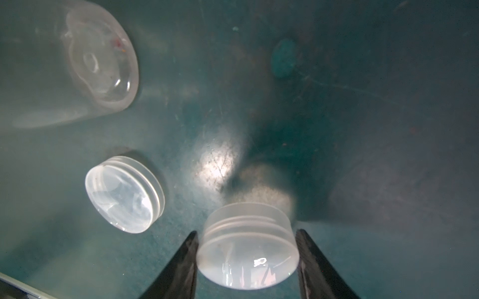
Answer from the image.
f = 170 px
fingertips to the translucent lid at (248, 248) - 2 centimeters
